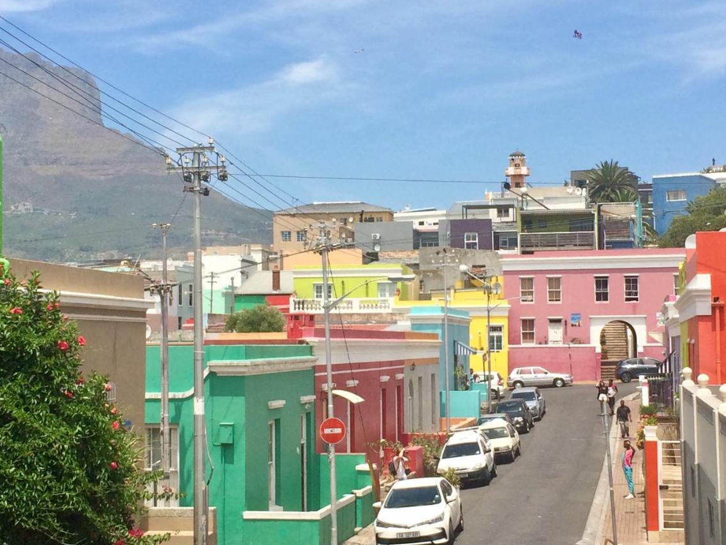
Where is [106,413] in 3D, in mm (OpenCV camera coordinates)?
(-3291, 1813, 13731)

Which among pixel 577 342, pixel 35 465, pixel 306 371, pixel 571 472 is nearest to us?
pixel 35 465

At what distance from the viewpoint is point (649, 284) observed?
63.2 meters

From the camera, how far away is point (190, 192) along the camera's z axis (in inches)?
865

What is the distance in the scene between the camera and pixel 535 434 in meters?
43.9

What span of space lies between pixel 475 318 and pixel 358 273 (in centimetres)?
1103

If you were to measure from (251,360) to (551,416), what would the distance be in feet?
90.1

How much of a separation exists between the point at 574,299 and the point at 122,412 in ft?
166

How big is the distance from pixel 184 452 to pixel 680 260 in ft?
147

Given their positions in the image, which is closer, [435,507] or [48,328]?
[48,328]

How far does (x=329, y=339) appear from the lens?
28.7 meters

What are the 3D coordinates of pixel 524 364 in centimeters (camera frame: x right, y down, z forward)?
(959, 549, 6376)

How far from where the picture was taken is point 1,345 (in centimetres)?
1284

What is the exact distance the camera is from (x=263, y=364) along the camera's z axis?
24.4m

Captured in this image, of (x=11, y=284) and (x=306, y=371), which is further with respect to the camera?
(x=306, y=371)

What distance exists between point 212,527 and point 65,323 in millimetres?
8477

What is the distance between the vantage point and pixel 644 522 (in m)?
26.0

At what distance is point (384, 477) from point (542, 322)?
3364 centimetres

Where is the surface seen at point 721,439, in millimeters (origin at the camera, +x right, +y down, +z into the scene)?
(4245, 1973, 12712)

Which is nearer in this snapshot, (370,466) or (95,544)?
(95,544)

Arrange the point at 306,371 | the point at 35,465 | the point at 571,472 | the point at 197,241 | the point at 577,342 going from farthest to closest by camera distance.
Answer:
1. the point at 577,342
2. the point at 571,472
3. the point at 306,371
4. the point at 197,241
5. the point at 35,465

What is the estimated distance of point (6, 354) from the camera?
1293 centimetres

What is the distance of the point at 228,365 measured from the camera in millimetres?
23421
